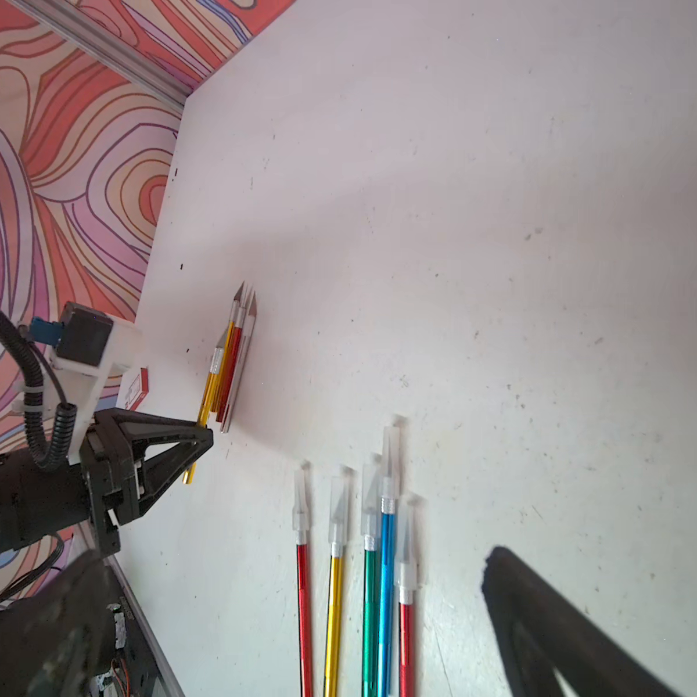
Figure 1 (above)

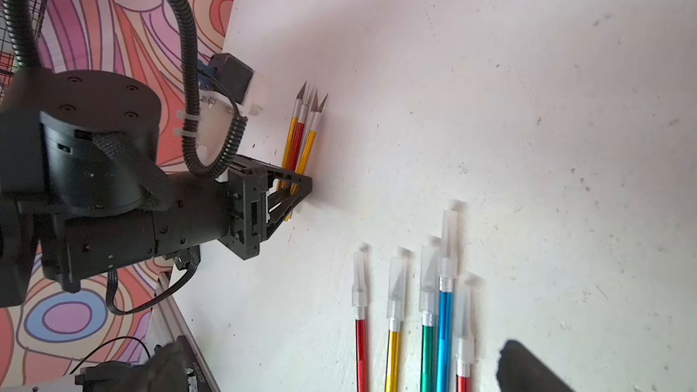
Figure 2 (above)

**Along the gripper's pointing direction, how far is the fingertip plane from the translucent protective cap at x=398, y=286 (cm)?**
11.9 cm

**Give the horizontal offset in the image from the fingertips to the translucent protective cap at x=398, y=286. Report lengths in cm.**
Right by 3.8 cm

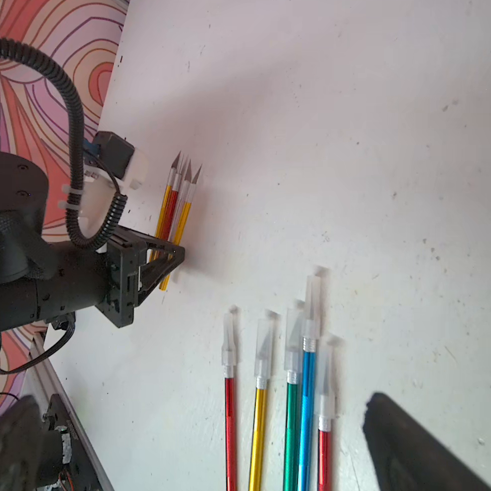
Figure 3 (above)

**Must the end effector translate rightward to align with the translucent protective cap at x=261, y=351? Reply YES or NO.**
YES

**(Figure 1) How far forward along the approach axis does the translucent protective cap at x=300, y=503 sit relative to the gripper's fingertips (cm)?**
15.7 cm

